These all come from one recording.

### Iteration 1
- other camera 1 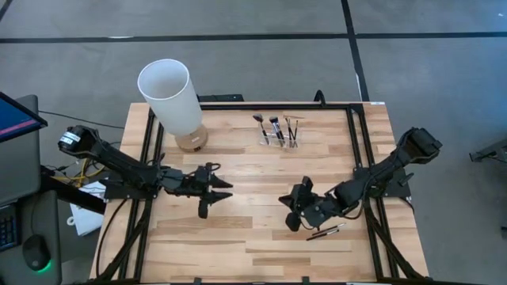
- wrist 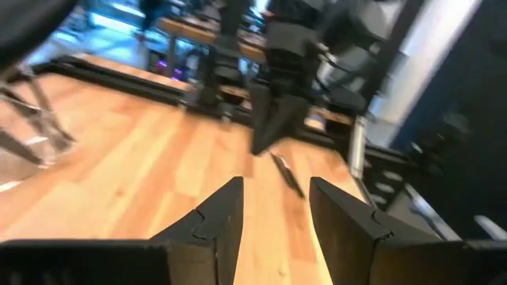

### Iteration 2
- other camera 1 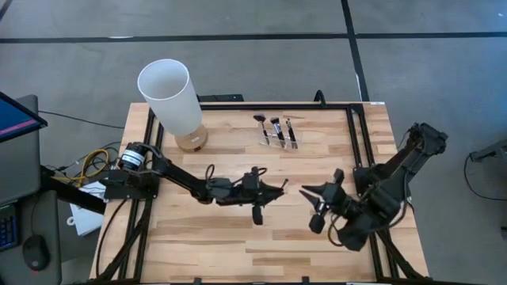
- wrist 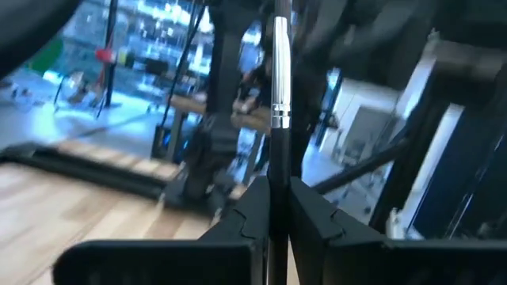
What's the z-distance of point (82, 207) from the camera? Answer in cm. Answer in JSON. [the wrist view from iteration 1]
{"value_cm": 31.0}
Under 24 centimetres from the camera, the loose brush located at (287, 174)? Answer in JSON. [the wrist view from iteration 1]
{"value": false}
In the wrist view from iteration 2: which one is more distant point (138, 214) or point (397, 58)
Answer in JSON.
{"value": "point (138, 214)"}
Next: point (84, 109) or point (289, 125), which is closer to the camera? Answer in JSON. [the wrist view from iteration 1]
{"value": "point (289, 125)"}
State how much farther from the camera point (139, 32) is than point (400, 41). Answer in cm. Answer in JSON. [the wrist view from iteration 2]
{"value_cm": 366.3}
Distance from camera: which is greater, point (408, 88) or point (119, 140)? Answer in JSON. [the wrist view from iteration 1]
{"value": "point (408, 88)"}
